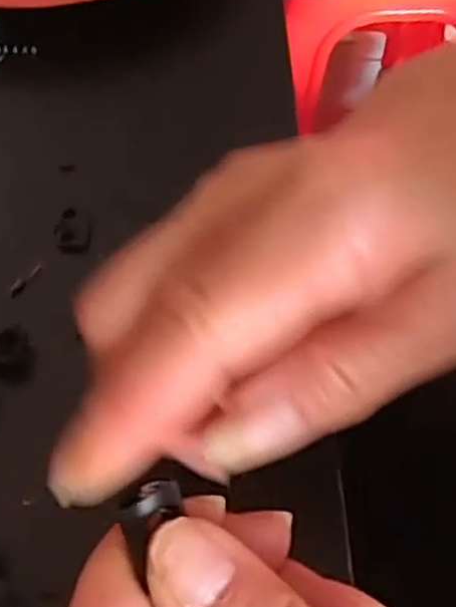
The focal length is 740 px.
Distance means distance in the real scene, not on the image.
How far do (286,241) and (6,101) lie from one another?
0.694ft

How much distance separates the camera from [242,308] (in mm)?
152

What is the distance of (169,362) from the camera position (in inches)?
5.98

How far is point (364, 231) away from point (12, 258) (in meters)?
0.160

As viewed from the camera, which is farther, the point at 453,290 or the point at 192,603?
the point at 453,290

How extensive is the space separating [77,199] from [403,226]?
0.161 meters

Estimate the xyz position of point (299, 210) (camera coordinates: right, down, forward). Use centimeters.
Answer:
(1.5, -1.9, 15.2)

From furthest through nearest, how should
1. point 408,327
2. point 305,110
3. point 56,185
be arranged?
point 305,110, point 56,185, point 408,327

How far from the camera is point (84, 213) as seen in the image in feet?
0.928

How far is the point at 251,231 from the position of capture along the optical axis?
154 millimetres

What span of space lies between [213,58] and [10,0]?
9.9 cm

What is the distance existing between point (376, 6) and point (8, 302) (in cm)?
72.9

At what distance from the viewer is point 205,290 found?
152 millimetres

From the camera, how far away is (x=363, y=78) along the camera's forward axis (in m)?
1.390

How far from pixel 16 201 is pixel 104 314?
14.0 cm

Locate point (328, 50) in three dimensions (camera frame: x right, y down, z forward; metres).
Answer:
(0.129, -0.320, 0.908)

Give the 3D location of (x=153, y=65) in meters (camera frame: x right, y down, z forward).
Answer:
(-0.035, -0.112, 0.336)

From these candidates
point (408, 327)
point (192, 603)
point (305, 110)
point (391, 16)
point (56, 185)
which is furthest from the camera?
point (305, 110)

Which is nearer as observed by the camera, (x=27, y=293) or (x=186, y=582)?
(x=186, y=582)

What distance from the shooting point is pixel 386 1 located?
33.22 inches

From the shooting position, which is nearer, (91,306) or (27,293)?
(91,306)

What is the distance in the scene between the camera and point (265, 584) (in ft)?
0.496

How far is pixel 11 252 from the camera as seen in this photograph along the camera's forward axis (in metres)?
0.273
